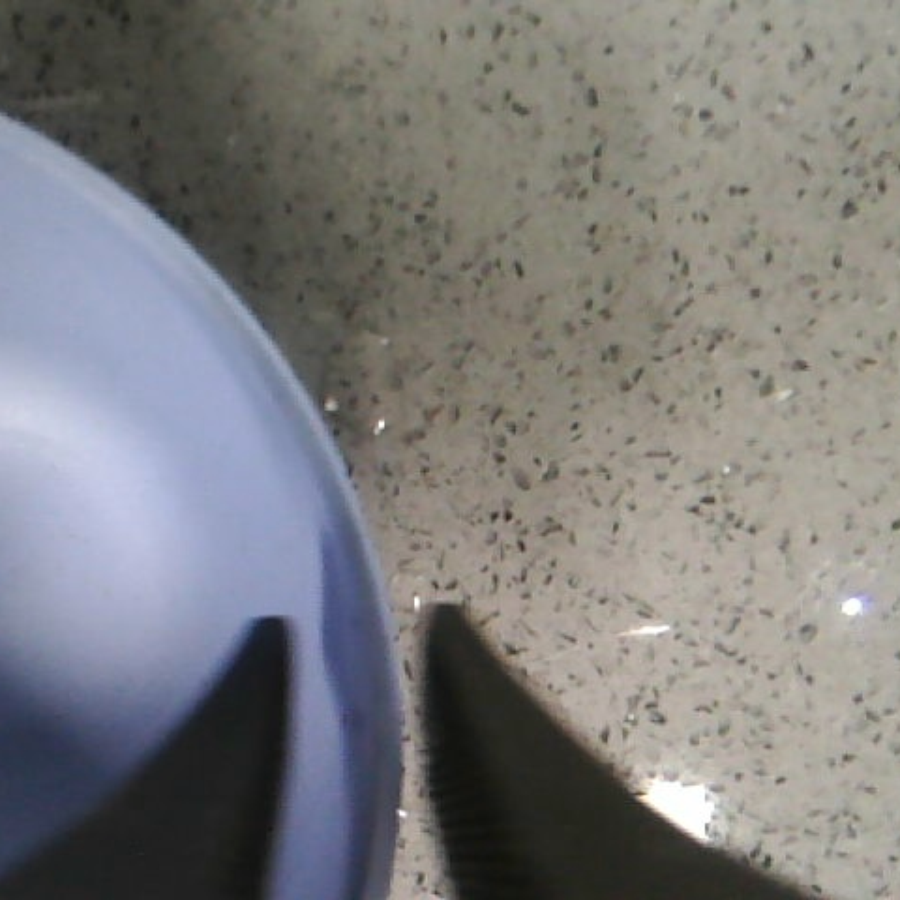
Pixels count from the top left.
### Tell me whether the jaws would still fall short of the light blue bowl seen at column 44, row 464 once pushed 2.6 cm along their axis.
yes

